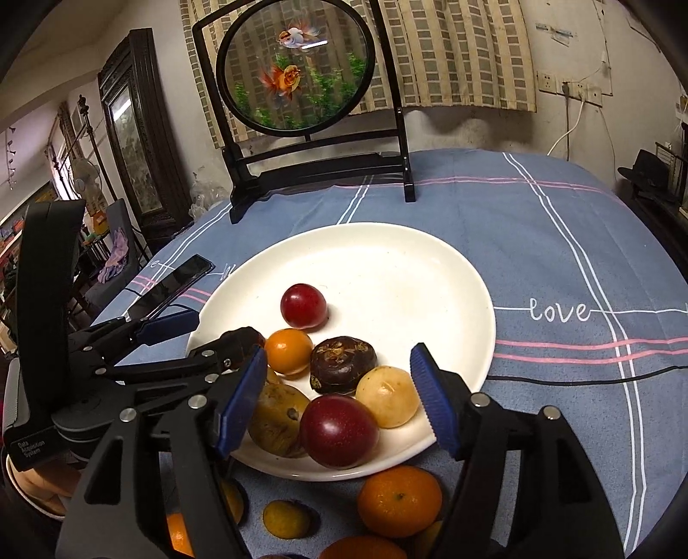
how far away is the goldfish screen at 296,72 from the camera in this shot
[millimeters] Its depth is about 351mm.
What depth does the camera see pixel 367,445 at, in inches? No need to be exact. Depth: 4in.
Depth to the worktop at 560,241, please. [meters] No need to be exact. It's roughly 0.23m from the lens.
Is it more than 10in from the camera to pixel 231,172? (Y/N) Y
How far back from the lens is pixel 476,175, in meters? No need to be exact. Maybe 0.40m.
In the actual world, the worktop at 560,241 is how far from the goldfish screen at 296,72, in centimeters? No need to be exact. Roughly 48cm in a straight line.
